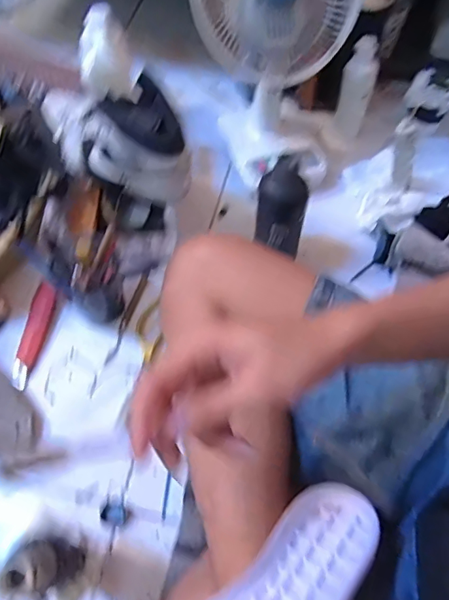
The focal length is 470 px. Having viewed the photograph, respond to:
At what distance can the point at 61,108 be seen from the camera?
0.684 m

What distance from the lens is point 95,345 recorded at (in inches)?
25.70

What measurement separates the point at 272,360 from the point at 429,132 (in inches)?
29.69

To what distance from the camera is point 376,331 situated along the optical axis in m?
0.306

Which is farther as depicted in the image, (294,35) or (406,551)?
(294,35)

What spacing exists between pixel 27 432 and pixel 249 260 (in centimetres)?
34.9

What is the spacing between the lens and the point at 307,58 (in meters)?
0.690

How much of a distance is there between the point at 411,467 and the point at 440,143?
0.660 meters

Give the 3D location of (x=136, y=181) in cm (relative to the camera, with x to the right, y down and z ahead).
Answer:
(-11.2, -14.8, 62.9)

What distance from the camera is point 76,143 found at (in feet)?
2.169

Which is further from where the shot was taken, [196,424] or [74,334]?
[74,334]

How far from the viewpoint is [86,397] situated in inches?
24.25

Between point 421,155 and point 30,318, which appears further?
point 421,155

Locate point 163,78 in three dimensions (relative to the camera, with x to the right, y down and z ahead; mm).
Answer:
(-107, -388, 890)

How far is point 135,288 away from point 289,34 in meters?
0.406

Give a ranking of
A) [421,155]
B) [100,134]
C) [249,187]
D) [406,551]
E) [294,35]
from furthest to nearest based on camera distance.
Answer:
1. [421,155]
2. [249,187]
3. [294,35]
4. [100,134]
5. [406,551]

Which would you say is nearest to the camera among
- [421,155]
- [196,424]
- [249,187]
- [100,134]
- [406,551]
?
[196,424]

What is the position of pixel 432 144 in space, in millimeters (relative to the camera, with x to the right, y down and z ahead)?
(372, -273, 864)

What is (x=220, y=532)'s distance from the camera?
0.395 meters

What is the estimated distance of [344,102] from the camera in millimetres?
811

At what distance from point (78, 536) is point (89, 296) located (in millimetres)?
281

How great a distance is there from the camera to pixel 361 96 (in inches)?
31.14

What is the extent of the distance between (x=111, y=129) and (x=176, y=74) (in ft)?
1.200
